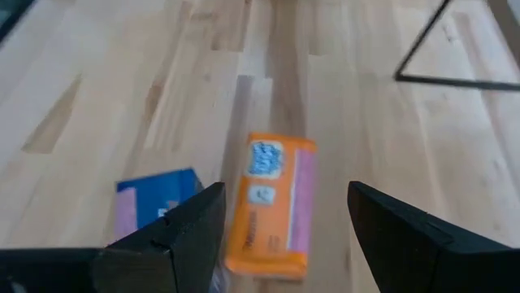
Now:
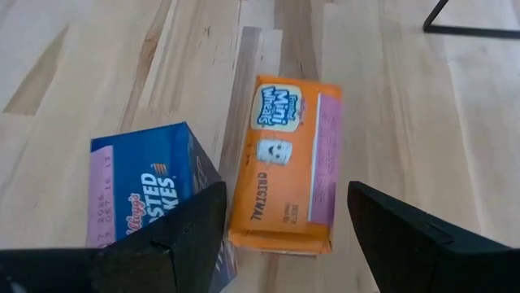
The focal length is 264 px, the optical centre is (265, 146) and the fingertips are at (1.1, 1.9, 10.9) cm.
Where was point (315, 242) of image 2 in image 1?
[293, 266]
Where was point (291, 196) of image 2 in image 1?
[274, 231]
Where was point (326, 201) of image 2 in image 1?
[301, 234]
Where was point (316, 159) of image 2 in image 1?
[294, 201]
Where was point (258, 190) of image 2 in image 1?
[249, 227]
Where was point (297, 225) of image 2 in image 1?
[279, 253]
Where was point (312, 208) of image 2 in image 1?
[290, 240]
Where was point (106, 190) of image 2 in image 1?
[129, 223]
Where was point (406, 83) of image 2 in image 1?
[381, 126]
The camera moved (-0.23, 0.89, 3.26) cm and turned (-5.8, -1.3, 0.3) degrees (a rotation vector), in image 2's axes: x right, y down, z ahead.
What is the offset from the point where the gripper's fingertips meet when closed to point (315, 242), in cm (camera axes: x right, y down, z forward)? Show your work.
Same point in image 1: (293, 266)
Lens distortion: small
Corrected for the turn = (293, 266) rotated by (5.8, 1.3, -0.3) degrees = (298, 235)
Disparity in x = 298 − 315 = -17 px
Pixels from centre = 298 − 265 = 33 px
Depth = (focal length × move right − pixels from centre × move ahead) / disparity = (264 × (-0.23) − 33 × 3.26) / (-17) = (-60.72 − 107.58) / (-17) = -168.3 / (-17) = 9.9 cm
Right of the camera = (x − centre x) × depth / focal length = (315 − 265) × 9.9 / 264 = 1.9 cm
Down from the camera = (y − centre y) × depth / focal length = (242 − 146) × 9.9 / 264 = 3.6 cm
Offset = (right, down, depth) − fingertips = (1.9, 3.6, 9.9) − (1.1, 1.9, 10.9) = (0.8, 1.7, -1.0) cm
Between the fingers? maybe
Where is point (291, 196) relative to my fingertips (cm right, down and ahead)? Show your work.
Same point in image 1: (274, 231)
Lens distortion: small
Corrected for the turn = (274, 231) rotated by (5.8, 1.3, -0.3) degrees = (280, 202)
Disparity in x = 280 − 291 = -11 px
Pixels from centre = 280 − 265 = 15 px
Depth = (focal length × move right − pixels from centre × move ahead) / disparity = (264 × (-0.23) − 15 × 3.26) / (-11) = (-60.72 − 48.9) / (-11) = -109.62 / (-11) = 10.0 cm
Right of the camera = (x − centre x) × depth / focal length = (291 − 265) × 10.0 / 264 = 1.0 cm
Down from the camera = (y − centre y) × depth / focal length = (196 − 146) × 10.0 / 264 = 1.9 cm
Offset = (right, down, depth) − fingertips = (1.0, 1.9, 10.0) − (1.1, 1.9, 10.9) = (-0.1, 0.0, -0.9) cm
Between the fingers? yes
